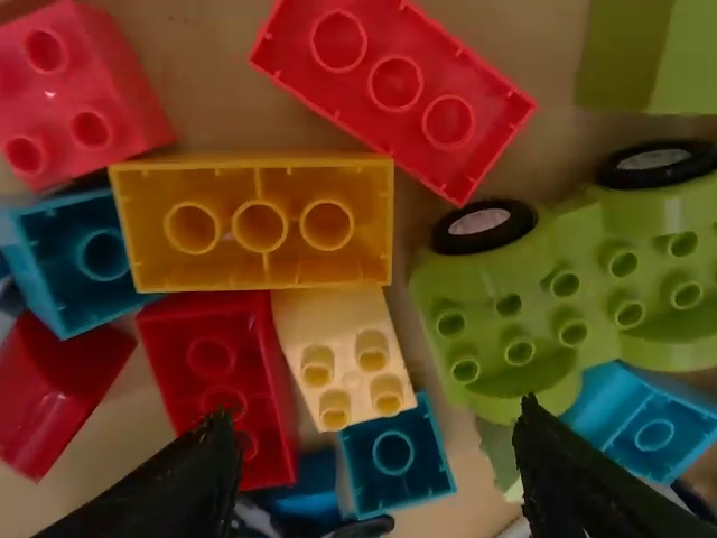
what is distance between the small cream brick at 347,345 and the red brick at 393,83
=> Around 0.072 m, point to point.
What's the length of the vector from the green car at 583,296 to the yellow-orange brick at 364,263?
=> ~0.062 m
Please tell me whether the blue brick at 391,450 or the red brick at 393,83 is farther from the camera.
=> The more distant is the blue brick.
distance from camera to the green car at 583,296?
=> Around 0.121 m.
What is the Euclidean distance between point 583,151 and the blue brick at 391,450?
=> It comes to 0.111 m.
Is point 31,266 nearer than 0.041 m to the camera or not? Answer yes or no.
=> no
